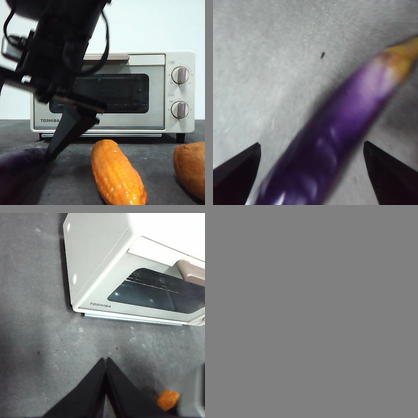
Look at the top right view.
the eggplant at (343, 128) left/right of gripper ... right
